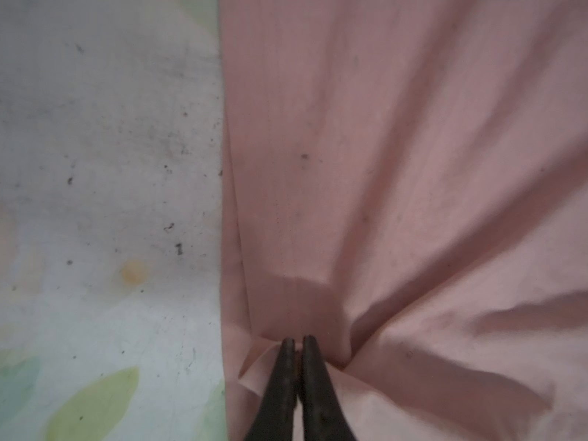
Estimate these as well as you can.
[INFO] point <433, 75> distance from viewpoint: 0.121 metres
[INFO] point <290, 58> depth estimate: 0.121 metres
[INFO] depth of point <149, 127>: 0.118 metres
